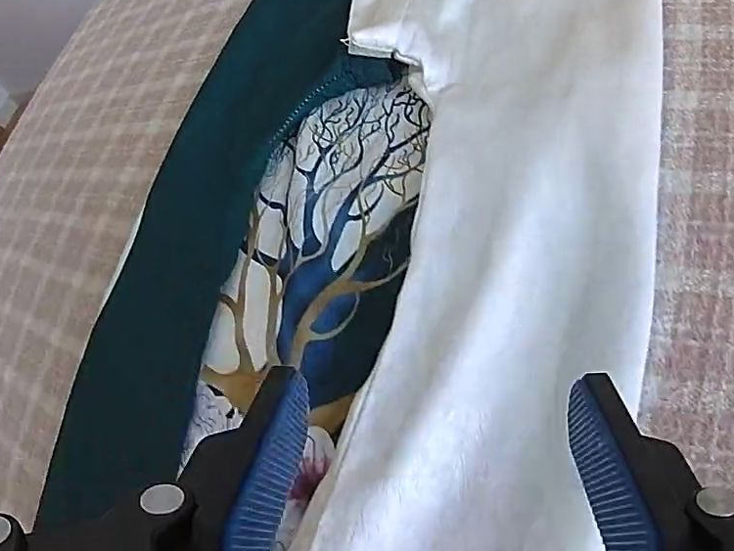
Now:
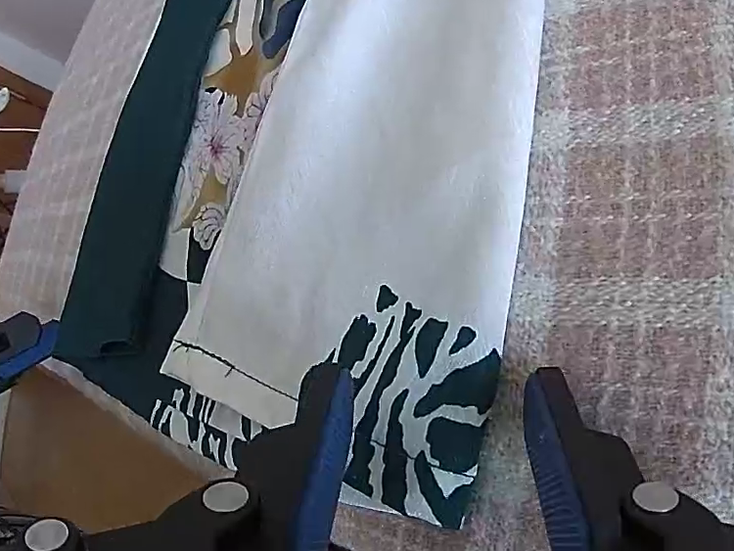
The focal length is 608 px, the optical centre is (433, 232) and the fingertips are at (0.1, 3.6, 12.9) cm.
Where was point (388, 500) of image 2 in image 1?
out of view
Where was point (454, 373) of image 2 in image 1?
out of view
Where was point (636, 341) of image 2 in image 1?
out of view
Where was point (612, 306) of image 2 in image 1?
out of view
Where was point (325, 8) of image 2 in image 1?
[392, 422]
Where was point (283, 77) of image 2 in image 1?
[342, 481]
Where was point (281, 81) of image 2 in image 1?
[339, 484]
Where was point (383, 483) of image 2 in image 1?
out of view
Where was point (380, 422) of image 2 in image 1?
out of view
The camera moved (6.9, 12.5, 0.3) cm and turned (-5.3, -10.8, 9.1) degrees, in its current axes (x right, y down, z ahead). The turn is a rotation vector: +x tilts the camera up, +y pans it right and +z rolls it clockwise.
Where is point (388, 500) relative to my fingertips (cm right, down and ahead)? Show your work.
Match in image 1: out of view, so can't triangulate
Depth by eye ≈ 12.8 cm
Right of the camera ≈ -1.0 cm
Down from the camera ≈ 6.1 cm
Offset = (right, down, depth) − fingertips = (-1.0, 6.1, 12.8) − (0.1, 3.6, 12.9) = (-1.1, 2.5, -0.1) cm
Between the fingers? no
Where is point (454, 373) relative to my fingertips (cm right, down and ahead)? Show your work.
Match in image 1: out of view, so can't triangulate
Depth by eye ≈ 13.4 cm
Right of the camera = (x − centre x) × depth ÷ focal length = (454 − 433) × 13.4 ÷ 608 = 0.5 cm
Down from the camera = (y − centre y) × depth ÷ focal length = (373 − 232) × 13.4 ÷ 608 = 3.1 cm
Offset = (right, down, depth) − fingertips = (0.5, 3.1, 13.4) − (0.1, 3.6, 12.9) = (0.4, -0.5, 0.5) cm
Between the fingers? maybe
